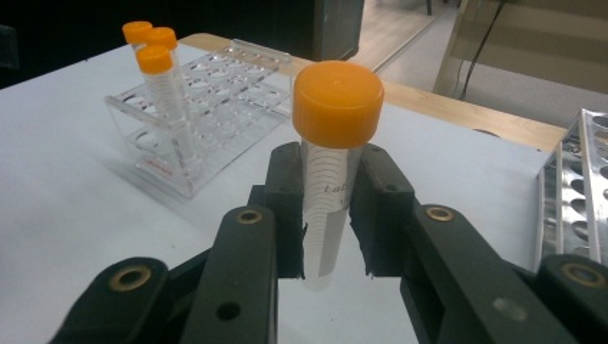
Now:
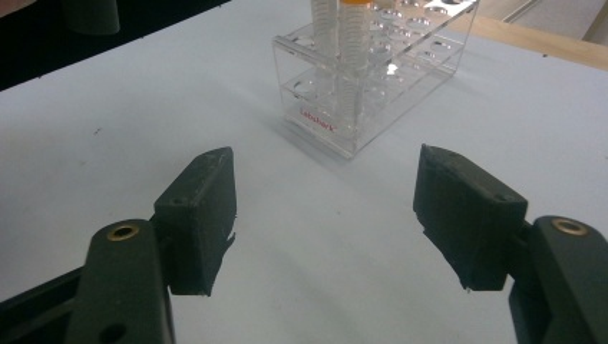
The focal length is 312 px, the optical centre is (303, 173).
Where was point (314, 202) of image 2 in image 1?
[153, 241]
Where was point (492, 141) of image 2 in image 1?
hidden
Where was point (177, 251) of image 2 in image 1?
on the gripper
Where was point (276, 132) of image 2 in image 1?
[125, 180]
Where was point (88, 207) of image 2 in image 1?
out of view
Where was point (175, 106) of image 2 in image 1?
[20, 163]
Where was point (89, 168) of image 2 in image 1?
out of view
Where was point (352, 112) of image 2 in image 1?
[178, 158]
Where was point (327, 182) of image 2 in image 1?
[168, 221]
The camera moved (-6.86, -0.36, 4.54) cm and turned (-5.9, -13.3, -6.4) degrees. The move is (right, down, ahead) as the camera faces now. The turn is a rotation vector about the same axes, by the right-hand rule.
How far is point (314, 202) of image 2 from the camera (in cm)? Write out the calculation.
Match in image 1: (153, 241)
Lens distortion: small
Corrected for the turn = (153, 241) rotated by (5.9, 13.3, 6.4) degrees = (232, 192)
Shift in x = 232 - 314 = -82 px
Pixels from centre = 232 - 303 = -71 px
Depth = (focal length * move right - pixels from centre * move ahead) / shift = (312 * (-6.86) - (-71) * 4.54) / (-82) = (-2140.32 - (-322.34)) / (-82) = -1817.98 / (-82) = 22.2 cm
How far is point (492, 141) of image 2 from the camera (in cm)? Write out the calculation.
Match in image 1: hidden, so can't triangulate
Depth by eye: about 24.1 cm
